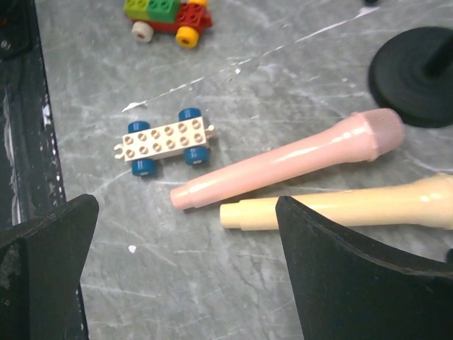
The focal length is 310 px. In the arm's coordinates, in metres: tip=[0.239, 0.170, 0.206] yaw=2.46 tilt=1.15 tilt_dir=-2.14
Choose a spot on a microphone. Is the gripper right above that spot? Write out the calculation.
Microphone: pixel (365, 135)
Spot straight below the gripper: (235, 231)
Offset right in the picture ~ 0.128 m
Offset up in the picture ~ 0.082 m
Picture right, in the arm's axes = (cos(yaw), sin(yaw)) = (cos(2.46), sin(2.46)) = (-0.777, 0.630)
Picture up, in the arm's axes = (-sin(yaw), cos(yaw)) = (-0.630, -0.777)
Move = offset right * picture right + offset up * picture up = 0.128 * (-0.777, 0.630) + 0.082 * (-0.630, -0.777) = (-0.151, 0.017) m
Goal = tip + move = (0.239, 0.170) + (-0.151, 0.017) = (0.088, 0.187) m
Distance to move = sqrt((-0.151)**2 + 0.017**2) = 0.152 m
Lined up (within 0.02 m)? 0.152 >= 0.02, so no
